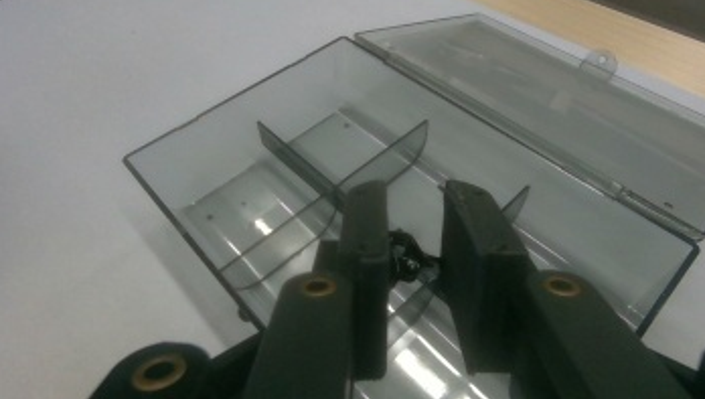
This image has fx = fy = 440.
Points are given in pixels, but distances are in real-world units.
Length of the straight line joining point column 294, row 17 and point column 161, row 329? About 0.237 m, straight-line.
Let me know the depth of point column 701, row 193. Somewhere near 0.204 m.
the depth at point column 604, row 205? 0.162 m or so.
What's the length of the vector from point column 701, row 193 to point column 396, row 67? That's roughly 0.161 m.
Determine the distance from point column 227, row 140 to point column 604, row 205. Close to 0.167 m.
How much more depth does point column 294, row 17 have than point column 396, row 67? Depth difference is 0.115 m.
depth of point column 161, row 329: 0.189 m from the camera.
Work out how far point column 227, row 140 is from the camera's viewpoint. It's about 0.214 m away.
